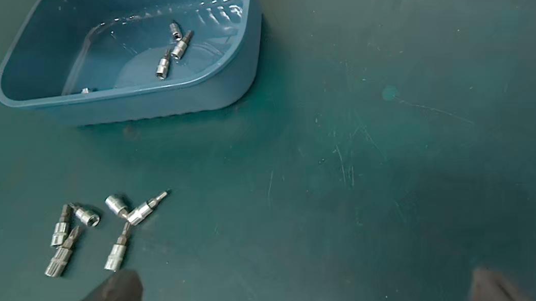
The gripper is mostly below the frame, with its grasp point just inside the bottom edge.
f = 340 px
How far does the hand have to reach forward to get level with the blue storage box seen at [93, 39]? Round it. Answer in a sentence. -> Only counting the approach direction, the blue storage box seen at [93, 39] is forward of the fingertip plane by 34 centimetres.
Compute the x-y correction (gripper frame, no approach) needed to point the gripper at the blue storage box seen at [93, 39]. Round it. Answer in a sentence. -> The in-plane displacement from the gripper axis to the blue storage box seen at [93, 39] amounts to 25 centimetres to the left and 4 centimetres down.
